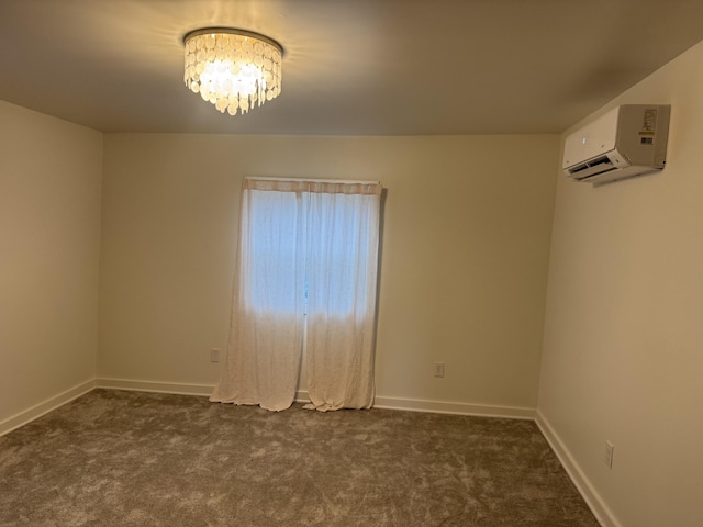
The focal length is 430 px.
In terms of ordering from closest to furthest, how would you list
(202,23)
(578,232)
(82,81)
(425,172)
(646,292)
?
1. (202,23)
2. (646,292)
3. (82,81)
4. (578,232)
5. (425,172)

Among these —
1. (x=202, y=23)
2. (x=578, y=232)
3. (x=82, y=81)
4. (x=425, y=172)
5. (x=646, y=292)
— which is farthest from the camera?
(x=425, y=172)

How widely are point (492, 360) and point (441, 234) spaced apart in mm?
1125

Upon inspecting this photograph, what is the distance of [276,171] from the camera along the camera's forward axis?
12.0 ft

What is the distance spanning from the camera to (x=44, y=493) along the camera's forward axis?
7.63ft

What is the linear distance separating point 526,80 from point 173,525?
282 cm

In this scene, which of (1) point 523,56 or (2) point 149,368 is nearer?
(1) point 523,56

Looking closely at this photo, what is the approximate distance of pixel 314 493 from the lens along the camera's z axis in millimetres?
2438

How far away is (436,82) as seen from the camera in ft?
7.26

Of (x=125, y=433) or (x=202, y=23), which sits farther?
(x=125, y=433)

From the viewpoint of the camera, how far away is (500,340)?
11.6ft

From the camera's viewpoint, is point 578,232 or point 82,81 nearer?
point 82,81

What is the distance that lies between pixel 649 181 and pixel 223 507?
2.67 meters

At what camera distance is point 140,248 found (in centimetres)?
381

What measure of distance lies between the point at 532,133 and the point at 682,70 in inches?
61.9

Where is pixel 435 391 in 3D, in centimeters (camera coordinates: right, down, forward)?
(71, 108, 362)

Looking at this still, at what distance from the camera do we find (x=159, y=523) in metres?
2.14

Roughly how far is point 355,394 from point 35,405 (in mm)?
2435

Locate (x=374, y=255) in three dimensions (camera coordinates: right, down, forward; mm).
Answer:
(183, -67, 3490)

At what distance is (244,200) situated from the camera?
3.55 metres

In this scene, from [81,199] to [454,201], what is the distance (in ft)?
10.2

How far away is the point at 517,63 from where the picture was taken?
1921mm

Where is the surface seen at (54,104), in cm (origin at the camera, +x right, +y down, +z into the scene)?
(-201, -107, 290)
